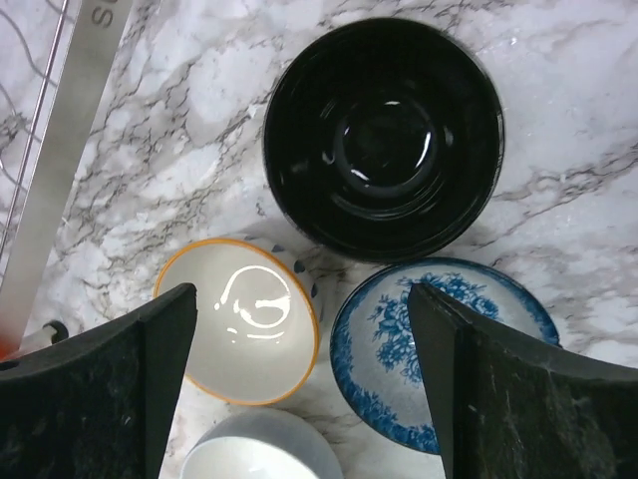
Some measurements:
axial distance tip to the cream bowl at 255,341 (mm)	46
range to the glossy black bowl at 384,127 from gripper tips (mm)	120
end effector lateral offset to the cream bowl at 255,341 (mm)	left: 40
